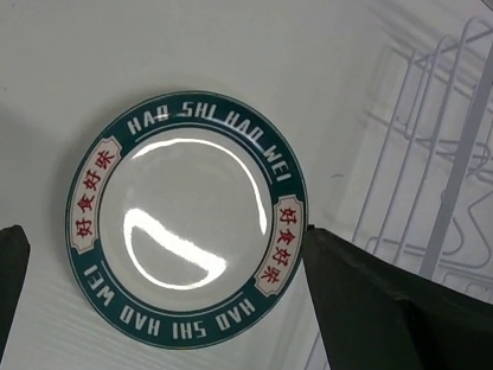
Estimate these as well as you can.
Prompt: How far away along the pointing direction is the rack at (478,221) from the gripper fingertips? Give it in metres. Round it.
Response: 0.17 metres

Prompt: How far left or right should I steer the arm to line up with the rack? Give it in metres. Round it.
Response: 0.29 metres right

